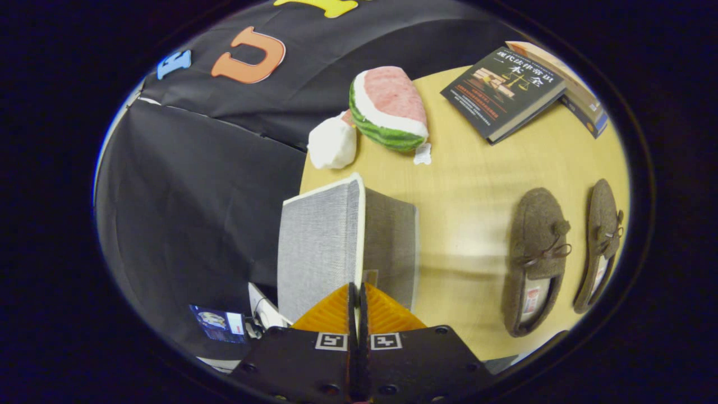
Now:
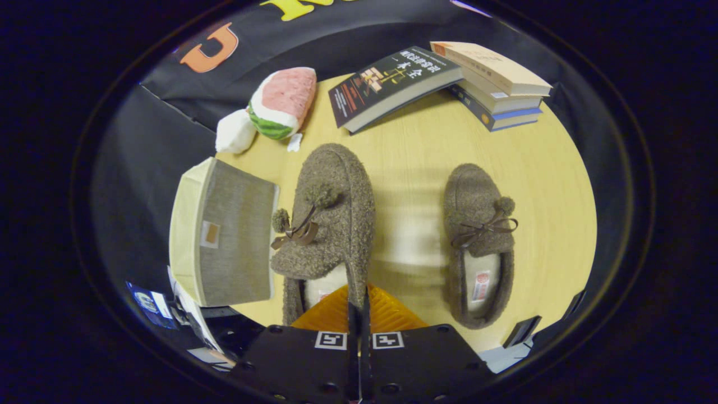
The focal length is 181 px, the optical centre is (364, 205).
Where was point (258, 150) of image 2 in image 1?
[367, 164]
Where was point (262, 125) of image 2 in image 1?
[386, 135]
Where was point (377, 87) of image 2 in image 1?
[508, 92]
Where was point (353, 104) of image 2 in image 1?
[490, 110]
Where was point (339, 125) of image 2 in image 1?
[483, 135]
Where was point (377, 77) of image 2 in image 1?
[499, 80]
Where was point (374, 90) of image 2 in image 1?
[507, 96]
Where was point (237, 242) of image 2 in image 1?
[397, 284]
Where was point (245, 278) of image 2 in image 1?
hidden
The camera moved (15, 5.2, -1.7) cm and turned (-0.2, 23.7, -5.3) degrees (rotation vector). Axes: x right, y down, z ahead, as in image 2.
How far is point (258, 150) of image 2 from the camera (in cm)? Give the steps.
Same point in image 1: (367, 164)
Lens distortion: too large to triangulate
Estimated depth ~ 42.5 cm
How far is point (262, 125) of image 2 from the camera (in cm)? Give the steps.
Same point in image 1: (386, 135)
Lens distortion: too large to triangulate
Estimated depth ~ 30.5 cm
